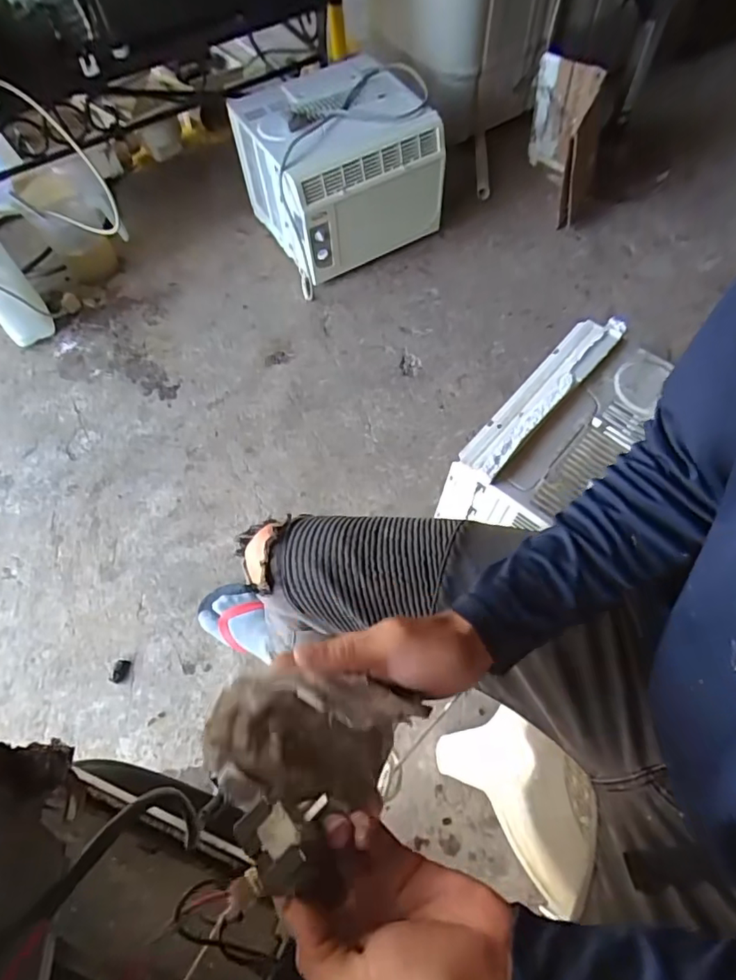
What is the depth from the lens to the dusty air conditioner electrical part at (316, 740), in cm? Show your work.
Edges: (218, 697), (426, 717)
Real size across the line of sight ≈ 14.6 cm
Size in pixels = √((426 − 218)² + (717 − 697)²) = 209 px
Focal length ≈ 540 px
Distance from the camera = focal length × real size / size in pixels = 540 × 14.6 / 209 = 37.7 cm
